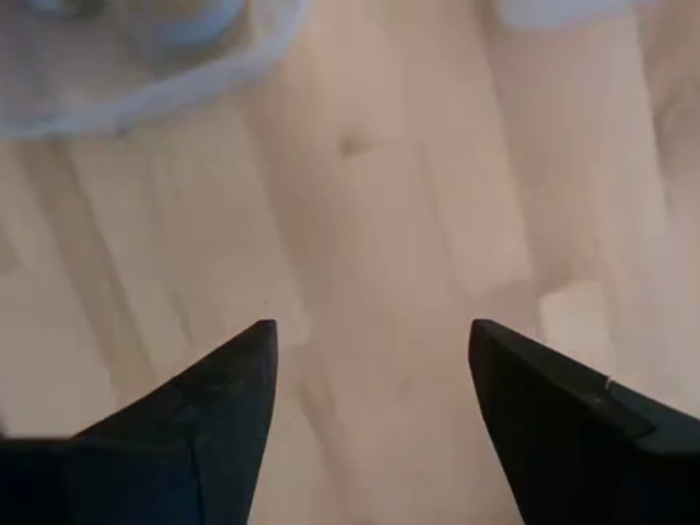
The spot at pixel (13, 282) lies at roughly 255mm from the camera.
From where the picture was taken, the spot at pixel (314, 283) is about 279mm away.
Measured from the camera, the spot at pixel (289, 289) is 277mm away.
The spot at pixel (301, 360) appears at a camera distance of 284mm.
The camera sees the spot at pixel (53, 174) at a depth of 251mm.
